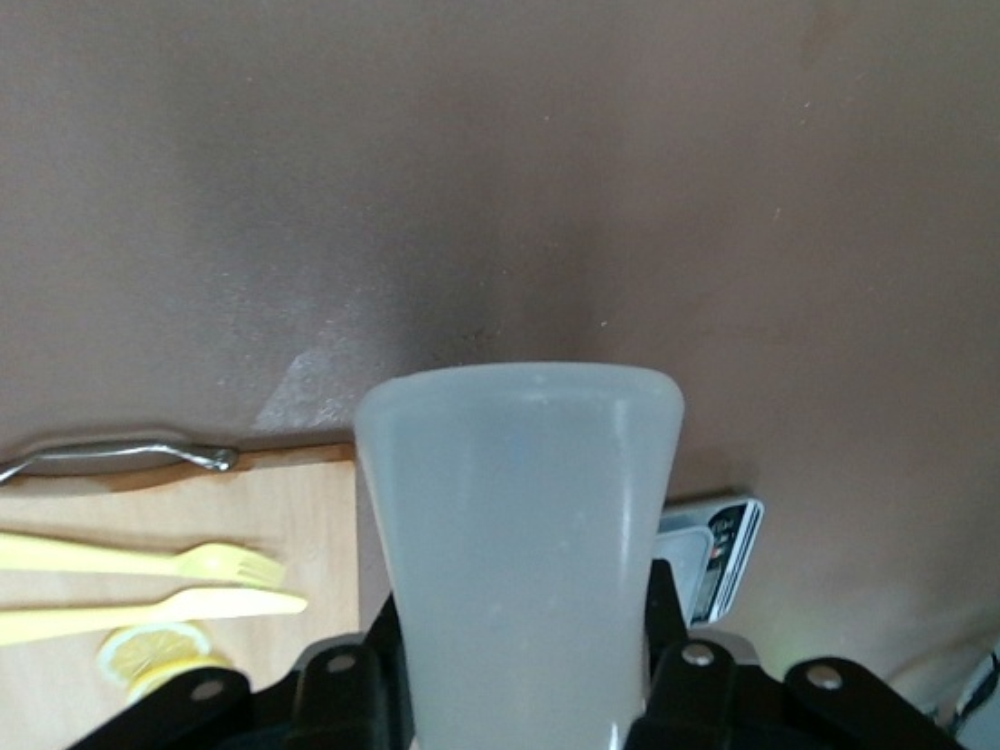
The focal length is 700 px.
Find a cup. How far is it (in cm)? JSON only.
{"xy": [517, 477], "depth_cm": 13.6}
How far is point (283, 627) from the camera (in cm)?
43.9
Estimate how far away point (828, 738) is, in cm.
9.9
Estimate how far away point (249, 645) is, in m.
0.437
